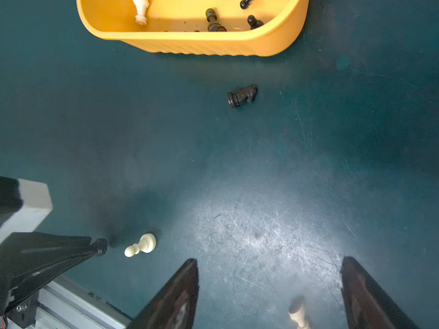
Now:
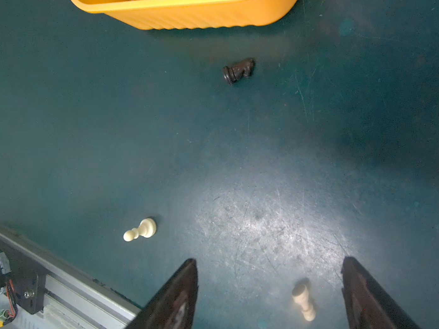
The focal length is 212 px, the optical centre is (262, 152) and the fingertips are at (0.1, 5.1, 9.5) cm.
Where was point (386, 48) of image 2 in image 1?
[379, 83]
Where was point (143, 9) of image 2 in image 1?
[157, 39]
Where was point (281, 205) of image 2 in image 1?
[280, 224]
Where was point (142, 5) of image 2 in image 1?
[156, 36]
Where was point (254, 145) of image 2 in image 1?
[255, 166]
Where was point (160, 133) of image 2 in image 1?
[164, 151]
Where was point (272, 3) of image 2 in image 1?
[276, 39]
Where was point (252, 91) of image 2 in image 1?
[254, 115]
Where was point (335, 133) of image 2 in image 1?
[332, 158]
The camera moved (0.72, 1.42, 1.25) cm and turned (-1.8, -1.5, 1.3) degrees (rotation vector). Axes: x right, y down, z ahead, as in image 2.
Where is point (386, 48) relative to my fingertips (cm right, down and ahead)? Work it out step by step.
Same point in image 1: (379, 83)
Lens distortion: small, but non-square pixels can throw off triangulation
Depth ≈ 18.4 cm
Right of the camera ≈ 10.7 cm
Down from the camera ≈ -8.4 cm
Offset = (right, down, depth) − fingertips = (10.7, -8.4, 18.4) − (0.1, 5.1, 9.5) = (10.6, -13.5, 8.9) cm
Between the fingers? no
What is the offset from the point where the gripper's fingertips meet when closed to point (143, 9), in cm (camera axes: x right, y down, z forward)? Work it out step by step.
Same point in image 1: (157, 39)
Lens distortion: small
Without the rotation = (157, 39) rotated by (1.8, 1.5, -1.3) degrees = (159, 34)
Shift in y = 34 − 9 = 25 px
Pixels from centre = 34 − 152 = -118 px
Depth = (focal length × move down − pixels from centre × move ahead) ÷ shift = (212 × 1.42 − (-118) × 1.25) ÷ 25 = (301.04 − (-147.5)) ÷ 25 = 448.54 ÷ 25 = 17.9 cm
Right of the camera ≈ -10.0 cm
Down from the camera ≈ -11.2 cm
Offset = (right, down, depth) − fingertips = (-10.0, -11.2, 17.9) − (0.1, 5.1, 9.5) = (-10.1, -16.3, 8.4) cm
Between the fingers? no
